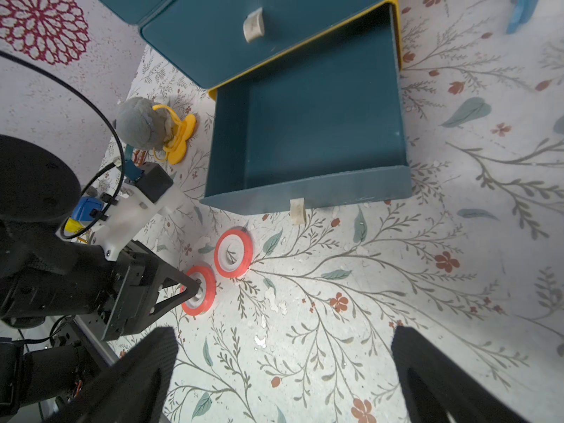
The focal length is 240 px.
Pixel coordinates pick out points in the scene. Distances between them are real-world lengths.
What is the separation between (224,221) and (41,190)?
17.7 centimetres

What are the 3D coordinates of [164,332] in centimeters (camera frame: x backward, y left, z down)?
(-9.6, 4.7, 4.5)

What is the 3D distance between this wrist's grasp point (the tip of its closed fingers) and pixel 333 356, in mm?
134

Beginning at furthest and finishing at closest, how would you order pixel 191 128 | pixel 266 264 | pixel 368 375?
pixel 191 128 > pixel 266 264 > pixel 368 375

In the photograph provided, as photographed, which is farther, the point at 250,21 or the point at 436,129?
the point at 436,129

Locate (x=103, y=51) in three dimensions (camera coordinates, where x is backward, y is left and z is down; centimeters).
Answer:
(-59.0, 44.9, -37.4)

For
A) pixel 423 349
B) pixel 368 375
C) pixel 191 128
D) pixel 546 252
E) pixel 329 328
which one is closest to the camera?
pixel 423 349

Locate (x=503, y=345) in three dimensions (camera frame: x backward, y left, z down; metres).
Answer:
(-0.153, -0.144, 0.081)

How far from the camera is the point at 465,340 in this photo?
0.536 ft

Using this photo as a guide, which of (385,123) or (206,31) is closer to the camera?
(206,31)

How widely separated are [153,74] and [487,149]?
603mm

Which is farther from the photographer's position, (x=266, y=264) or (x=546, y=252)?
(x=266, y=264)

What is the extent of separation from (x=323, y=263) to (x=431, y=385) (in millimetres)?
150

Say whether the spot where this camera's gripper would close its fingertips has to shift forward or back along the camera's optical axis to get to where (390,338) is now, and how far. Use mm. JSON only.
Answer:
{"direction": "forward", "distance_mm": 89}

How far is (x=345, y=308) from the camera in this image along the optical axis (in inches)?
8.17

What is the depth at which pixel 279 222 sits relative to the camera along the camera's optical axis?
0.865 ft

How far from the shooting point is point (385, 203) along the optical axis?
0.21 metres

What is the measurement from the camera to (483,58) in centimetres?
19.6

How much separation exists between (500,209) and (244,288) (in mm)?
236

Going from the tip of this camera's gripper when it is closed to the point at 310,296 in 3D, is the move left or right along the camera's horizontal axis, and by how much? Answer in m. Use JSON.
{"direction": "right", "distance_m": 0.026}

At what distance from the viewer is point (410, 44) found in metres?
0.23

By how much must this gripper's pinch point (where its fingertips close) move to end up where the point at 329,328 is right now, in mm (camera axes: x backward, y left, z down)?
(-115, -40, 47)

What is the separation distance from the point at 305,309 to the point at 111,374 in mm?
176

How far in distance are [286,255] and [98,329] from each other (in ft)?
0.59

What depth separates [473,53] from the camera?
200mm

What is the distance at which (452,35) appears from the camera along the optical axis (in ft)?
0.70

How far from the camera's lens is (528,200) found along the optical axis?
6.41 inches
